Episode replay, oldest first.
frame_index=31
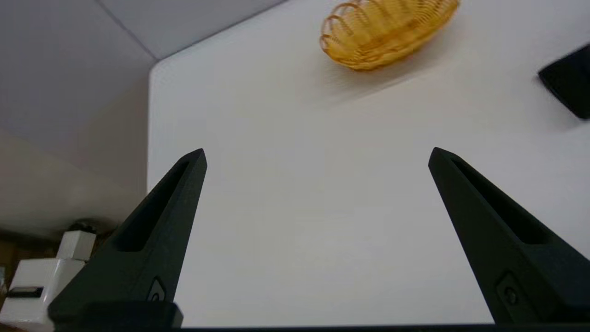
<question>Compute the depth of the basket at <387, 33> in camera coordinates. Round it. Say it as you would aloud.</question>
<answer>forty-one centimetres</answer>
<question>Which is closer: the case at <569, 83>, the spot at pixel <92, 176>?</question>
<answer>the case at <569, 83></answer>
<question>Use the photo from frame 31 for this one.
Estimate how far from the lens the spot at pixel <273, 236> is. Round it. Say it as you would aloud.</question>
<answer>thirty-six centimetres</answer>
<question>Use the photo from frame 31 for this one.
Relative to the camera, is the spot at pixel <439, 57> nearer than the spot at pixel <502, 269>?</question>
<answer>no</answer>
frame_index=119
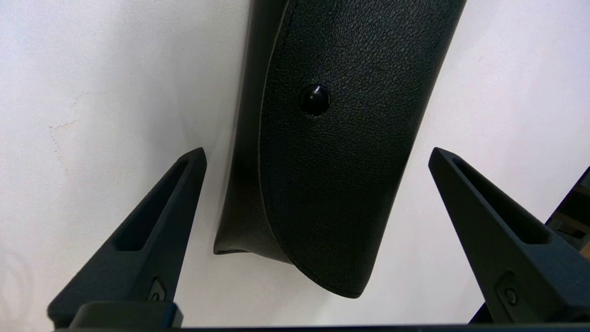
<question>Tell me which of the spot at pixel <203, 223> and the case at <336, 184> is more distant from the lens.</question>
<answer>the spot at pixel <203, 223></answer>
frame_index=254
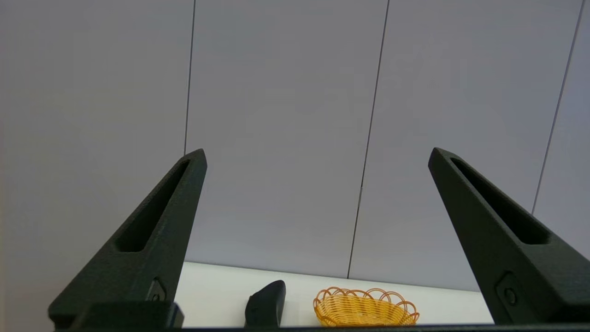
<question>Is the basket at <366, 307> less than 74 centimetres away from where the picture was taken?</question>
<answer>yes</answer>
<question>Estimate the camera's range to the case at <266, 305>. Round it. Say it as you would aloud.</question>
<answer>fifty centimetres</answer>
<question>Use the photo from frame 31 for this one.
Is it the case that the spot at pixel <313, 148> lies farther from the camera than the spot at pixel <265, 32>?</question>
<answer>no</answer>
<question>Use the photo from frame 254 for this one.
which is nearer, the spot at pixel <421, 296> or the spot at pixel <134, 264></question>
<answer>the spot at pixel <134, 264></answer>
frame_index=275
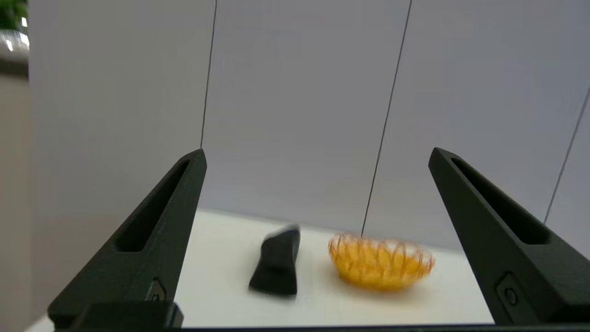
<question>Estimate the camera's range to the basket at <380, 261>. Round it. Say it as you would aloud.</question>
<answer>fifty-four centimetres</answer>
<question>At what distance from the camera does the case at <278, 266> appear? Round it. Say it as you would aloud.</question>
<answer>forty-four centimetres</answer>
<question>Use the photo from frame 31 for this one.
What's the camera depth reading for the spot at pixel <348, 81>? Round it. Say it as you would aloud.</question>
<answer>forty-two centimetres</answer>
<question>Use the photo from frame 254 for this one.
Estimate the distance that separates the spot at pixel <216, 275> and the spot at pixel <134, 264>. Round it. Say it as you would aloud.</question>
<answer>sixty-four centimetres</answer>
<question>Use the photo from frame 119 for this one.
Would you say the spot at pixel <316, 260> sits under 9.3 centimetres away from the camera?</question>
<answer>no</answer>
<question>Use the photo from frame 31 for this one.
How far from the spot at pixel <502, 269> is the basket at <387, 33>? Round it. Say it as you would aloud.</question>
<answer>forty centimetres</answer>
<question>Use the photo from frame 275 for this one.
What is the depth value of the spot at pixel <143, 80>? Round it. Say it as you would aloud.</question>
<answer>sixty-six centimetres</answer>
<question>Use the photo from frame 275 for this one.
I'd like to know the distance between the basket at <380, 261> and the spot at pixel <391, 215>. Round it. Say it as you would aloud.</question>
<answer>eighteen centimetres</answer>
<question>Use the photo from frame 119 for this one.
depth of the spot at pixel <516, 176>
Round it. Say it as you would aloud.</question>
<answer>twenty centimetres</answer>
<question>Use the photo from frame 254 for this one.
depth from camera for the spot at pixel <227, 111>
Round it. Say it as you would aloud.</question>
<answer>sixty-five centimetres</answer>
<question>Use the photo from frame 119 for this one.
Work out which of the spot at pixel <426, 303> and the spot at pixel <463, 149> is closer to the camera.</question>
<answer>the spot at pixel <463, 149></answer>
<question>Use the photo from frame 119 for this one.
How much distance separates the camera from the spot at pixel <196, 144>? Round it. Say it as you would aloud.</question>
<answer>twelve centimetres</answer>
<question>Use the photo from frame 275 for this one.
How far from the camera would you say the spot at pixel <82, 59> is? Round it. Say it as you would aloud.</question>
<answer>sixty-six centimetres</answer>
